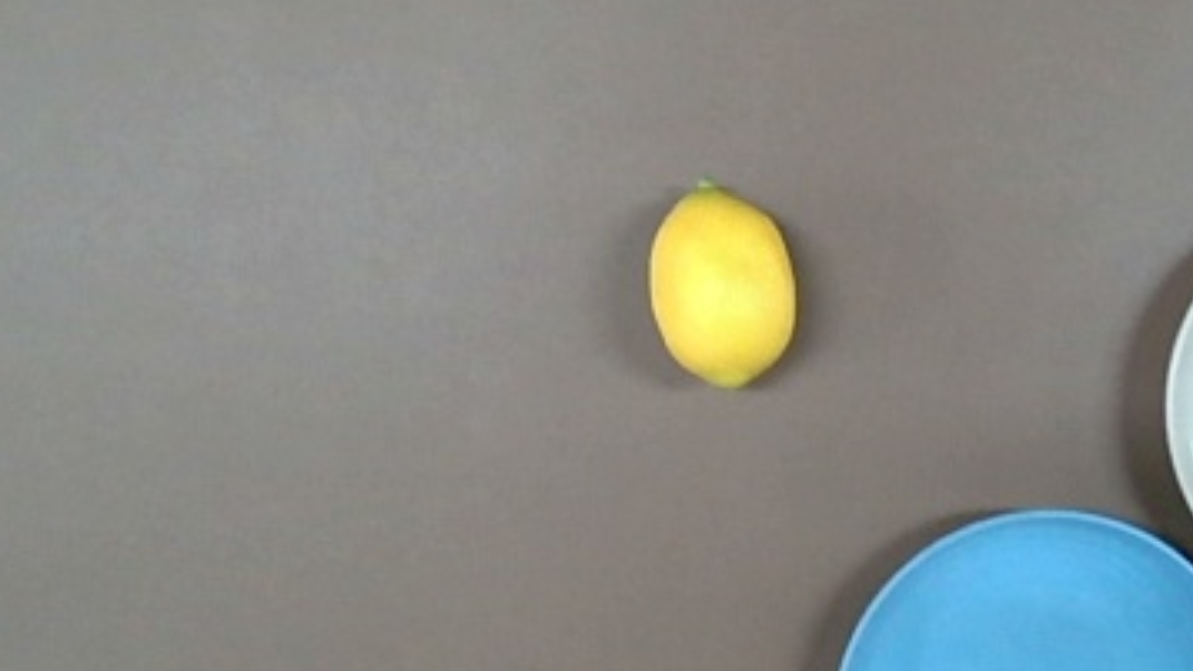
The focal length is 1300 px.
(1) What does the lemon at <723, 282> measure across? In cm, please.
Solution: About 6.4 centimetres
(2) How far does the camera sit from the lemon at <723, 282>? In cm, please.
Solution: About 55.3 centimetres
